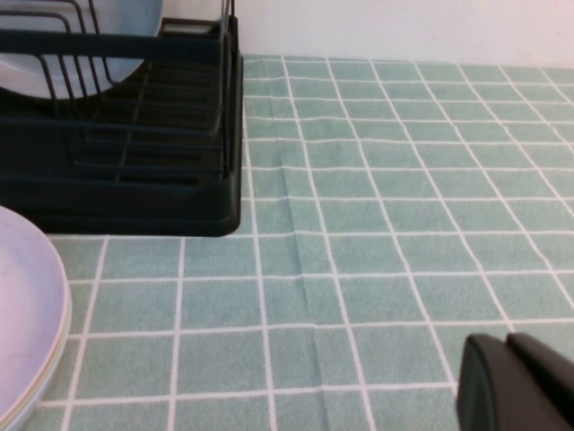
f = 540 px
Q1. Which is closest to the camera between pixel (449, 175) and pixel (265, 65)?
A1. pixel (449, 175)

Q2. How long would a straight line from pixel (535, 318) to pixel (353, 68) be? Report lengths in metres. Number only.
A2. 0.35

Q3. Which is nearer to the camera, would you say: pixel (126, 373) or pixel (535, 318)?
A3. pixel (126, 373)

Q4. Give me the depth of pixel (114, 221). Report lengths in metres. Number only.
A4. 0.36

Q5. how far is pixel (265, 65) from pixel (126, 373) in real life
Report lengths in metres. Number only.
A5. 0.39

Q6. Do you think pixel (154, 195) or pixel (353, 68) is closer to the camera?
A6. pixel (154, 195)

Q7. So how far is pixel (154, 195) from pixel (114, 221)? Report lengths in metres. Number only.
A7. 0.04

